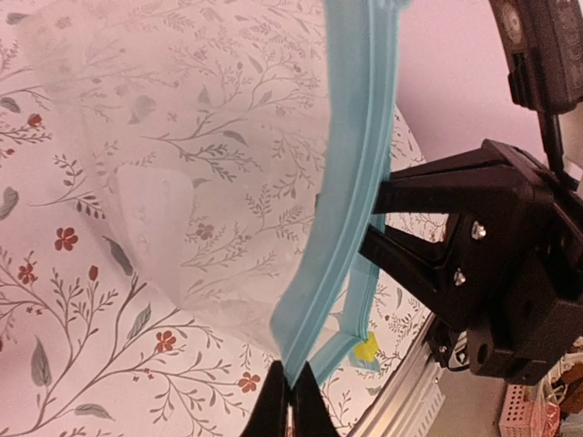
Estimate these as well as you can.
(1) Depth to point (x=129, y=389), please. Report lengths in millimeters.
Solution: 163
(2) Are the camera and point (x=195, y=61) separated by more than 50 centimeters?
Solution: No.
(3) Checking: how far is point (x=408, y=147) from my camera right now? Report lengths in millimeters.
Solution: 495
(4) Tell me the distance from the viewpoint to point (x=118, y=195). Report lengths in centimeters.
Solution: 19.9
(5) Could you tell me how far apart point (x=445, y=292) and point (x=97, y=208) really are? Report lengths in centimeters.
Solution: 21.0
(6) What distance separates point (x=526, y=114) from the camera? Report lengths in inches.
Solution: 16.8
